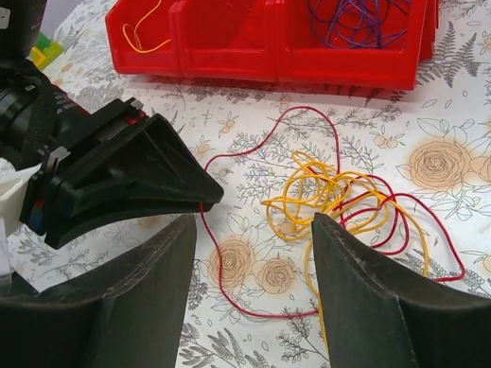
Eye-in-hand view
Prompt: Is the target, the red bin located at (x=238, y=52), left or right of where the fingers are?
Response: Left.

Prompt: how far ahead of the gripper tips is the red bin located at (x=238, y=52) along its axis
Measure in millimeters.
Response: 235 millimeters.

